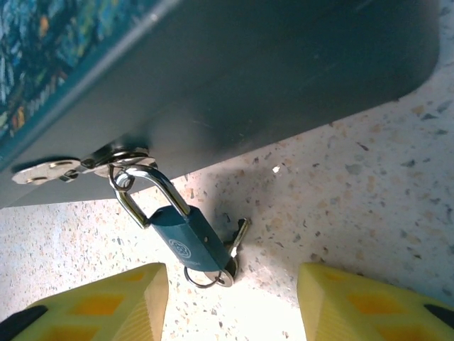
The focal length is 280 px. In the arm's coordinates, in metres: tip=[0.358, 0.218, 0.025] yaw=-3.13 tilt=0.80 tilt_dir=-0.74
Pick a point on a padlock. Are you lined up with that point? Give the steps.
Padlock: pixel (180, 223)
Going straight down, the gripper lands at: (258, 265)
Error right in the picture ~ -0.013 m
Error up in the picture ~ 0.018 m
Picture right, in the arm's axes = (cos(yaw), sin(yaw)) = (cos(-3.13), sin(-3.13)) = (-1.000, -0.012)
Picture up, in the arm's axes = (-sin(yaw), cos(yaw)) = (0.012, -1.000)
Move = error right * picture right + error up * picture up = -0.013 * (-1.000, -0.012) + 0.018 * (0.012, -1.000) = (0.013, -0.018) m
Goal = tip + move = (0.358, 0.218) + (0.013, -0.018) = (0.371, 0.200) m
Distance to move = sqrt(0.013**2 + (-0.018)**2) = 0.022 m
Lined up (within 0.02 m)? 0.022 >= 0.02, so no
